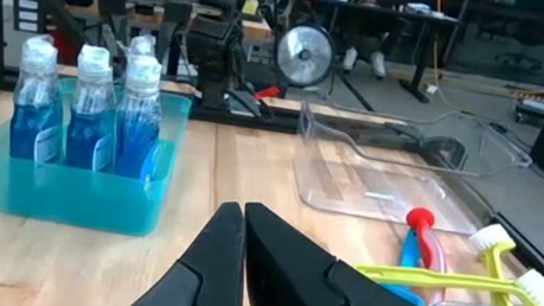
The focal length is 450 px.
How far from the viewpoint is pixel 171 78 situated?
830mm

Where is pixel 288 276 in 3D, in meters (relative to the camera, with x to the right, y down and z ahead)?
(0.002, 0.020, 0.074)

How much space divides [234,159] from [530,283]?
36.5cm

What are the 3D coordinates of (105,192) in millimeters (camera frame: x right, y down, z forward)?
(-156, 37, 408)

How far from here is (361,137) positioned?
0.812 m

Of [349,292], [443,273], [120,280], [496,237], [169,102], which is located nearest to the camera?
[349,292]

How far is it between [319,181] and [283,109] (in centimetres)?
22.3

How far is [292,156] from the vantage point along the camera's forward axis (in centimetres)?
68.6

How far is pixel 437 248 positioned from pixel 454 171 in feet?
0.717

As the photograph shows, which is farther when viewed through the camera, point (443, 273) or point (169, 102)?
point (169, 102)

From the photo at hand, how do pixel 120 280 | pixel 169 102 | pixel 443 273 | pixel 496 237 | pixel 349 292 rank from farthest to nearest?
1. pixel 169 102
2. pixel 496 237
3. pixel 443 273
4. pixel 120 280
5. pixel 349 292

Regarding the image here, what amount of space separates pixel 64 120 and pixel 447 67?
15.633ft

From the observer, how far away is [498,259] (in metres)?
0.503

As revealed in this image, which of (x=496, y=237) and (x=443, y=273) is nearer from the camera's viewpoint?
(x=443, y=273)

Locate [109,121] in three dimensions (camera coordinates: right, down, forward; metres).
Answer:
(-0.149, -0.029, 0.399)

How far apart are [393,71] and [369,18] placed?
0.668 metres

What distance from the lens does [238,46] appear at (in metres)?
0.713

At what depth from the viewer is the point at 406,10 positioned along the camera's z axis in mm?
4118

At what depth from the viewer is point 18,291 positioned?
0.336 m

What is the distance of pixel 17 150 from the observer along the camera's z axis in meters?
0.393

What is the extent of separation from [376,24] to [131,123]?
426.2 cm

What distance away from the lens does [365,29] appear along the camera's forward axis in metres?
4.356

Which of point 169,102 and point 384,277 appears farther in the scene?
point 169,102
